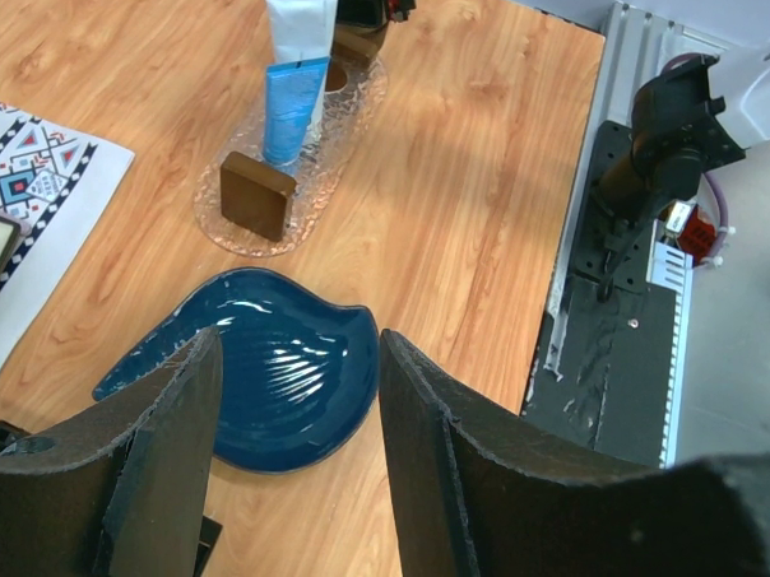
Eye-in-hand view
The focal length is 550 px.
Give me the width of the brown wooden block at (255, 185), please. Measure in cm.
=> 6.0
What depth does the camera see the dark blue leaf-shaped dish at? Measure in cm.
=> 43.4
